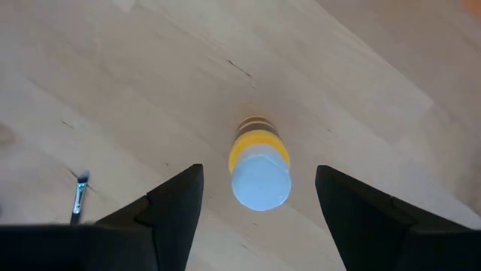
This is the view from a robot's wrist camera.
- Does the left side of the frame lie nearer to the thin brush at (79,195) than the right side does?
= yes
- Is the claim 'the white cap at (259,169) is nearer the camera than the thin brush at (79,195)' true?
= yes
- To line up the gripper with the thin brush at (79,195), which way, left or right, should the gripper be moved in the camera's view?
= left
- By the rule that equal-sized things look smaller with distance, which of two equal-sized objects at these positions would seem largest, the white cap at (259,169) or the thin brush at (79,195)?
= the white cap
